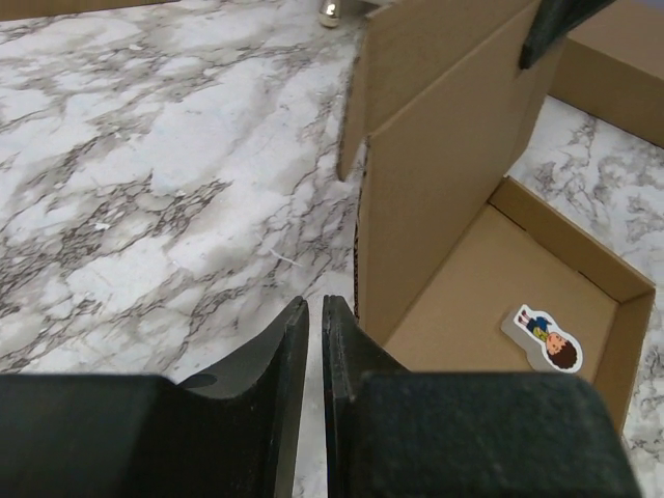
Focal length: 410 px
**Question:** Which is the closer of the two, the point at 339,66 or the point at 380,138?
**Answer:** point at 380,138

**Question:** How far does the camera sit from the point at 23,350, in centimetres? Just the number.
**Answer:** 22

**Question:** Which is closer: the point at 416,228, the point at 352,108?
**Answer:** point at 352,108

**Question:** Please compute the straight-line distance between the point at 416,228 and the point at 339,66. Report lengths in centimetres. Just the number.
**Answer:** 29

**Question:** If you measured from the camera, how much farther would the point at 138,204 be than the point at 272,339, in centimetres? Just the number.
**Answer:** 18

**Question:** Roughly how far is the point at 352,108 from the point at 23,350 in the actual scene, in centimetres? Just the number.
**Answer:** 22

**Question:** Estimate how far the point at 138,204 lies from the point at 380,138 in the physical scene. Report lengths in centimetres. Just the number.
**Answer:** 22

